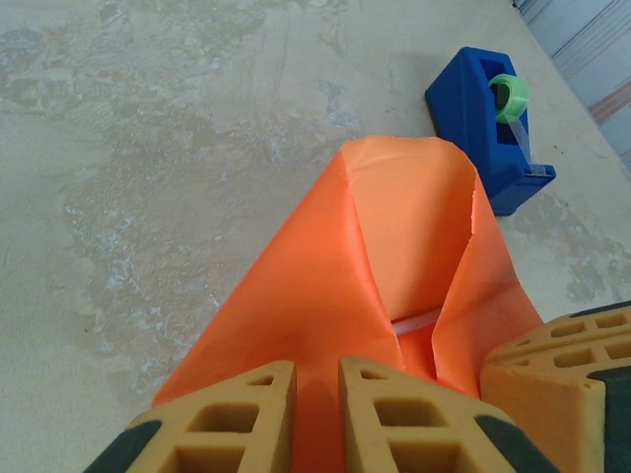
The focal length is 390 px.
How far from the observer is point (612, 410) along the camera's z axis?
9.1cm

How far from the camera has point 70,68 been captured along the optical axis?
29.6 cm

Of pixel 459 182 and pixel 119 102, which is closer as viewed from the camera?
pixel 459 182

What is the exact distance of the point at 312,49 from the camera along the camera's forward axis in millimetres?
392

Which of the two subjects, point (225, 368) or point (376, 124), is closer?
point (225, 368)

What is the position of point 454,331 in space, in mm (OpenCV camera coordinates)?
(47, 32, 127)

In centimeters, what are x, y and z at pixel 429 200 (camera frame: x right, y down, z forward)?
(3.4, -1.0, 11.0)

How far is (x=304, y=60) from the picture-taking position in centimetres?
38.1

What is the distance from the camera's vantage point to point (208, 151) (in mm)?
306

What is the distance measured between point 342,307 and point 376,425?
39 millimetres

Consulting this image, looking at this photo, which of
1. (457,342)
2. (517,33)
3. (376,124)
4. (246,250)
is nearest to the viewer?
(457,342)

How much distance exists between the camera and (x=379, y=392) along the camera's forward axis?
0.236ft

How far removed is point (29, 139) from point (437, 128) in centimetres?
35.8

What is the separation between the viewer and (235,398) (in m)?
0.072

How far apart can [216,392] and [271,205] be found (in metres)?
0.237

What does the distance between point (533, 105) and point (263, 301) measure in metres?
0.516

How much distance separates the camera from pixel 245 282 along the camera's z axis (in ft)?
0.336

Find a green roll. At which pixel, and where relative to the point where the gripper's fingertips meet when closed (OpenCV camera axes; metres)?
(511, 97), offset (0.179, -0.158, 0.249)
